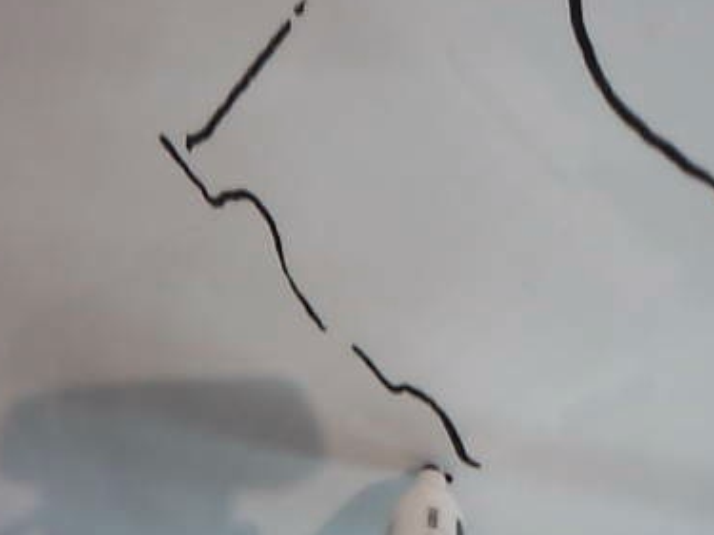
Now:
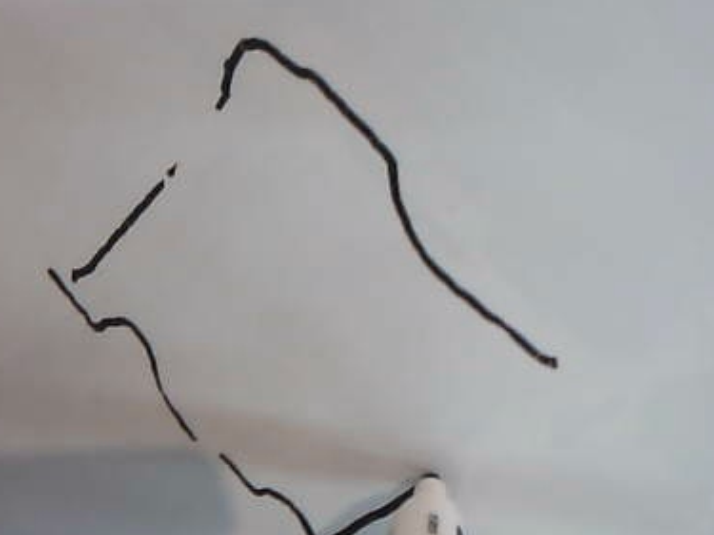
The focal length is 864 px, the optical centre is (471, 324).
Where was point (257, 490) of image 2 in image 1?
[394, 387]
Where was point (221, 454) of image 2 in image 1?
[354, 345]
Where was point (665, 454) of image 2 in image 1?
out of view
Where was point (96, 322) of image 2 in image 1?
[214, 197]
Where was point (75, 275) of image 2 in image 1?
[190, 141]
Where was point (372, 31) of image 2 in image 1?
out of view
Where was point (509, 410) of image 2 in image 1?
[710, 287]
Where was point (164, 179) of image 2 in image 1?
[291, 19]
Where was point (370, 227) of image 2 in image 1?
[541, 61]
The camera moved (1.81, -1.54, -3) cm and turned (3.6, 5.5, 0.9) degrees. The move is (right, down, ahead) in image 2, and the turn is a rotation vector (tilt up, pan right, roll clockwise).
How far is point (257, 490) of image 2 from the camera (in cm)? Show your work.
Match in image 1: (394, 387)
Lens distortion: small
With the camera's turn undone = (394, 387) rotated by (-3.6, -5.5, -0.9) degrees = (310, 445)
Parallax in x = 310 - 257 = 53 px
Pixels from centre = 310 - 471 = -161 px
Depth = (focal length * move right - pixels from centre * move ahead) / parallax = (864 * 1.81 - (-161) * (-3)) / 53 = (1563.84 - 483) / 53 = 1080.84 / 53 = 20.4 cm
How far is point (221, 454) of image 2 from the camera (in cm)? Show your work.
Match in image 1: (354, 345)
Lens distortion: small
With the camera's turn undone = (354, 345) rotated by (-3.6, -5.5, -0.9) degrees = (268, 403)
Parallax in y = 403 - 454 = -51 px
Pixels from centre = 403 - 324 = 79 px
Depth = (focal length * move down - pixels from centre * move ahead) / parallax = (864 * (-1.54) - 79 * (-3)) / (-51) = (-1330.56 - (-237)) / (-51) = -1093.56 / (-51) = 21.4 cm
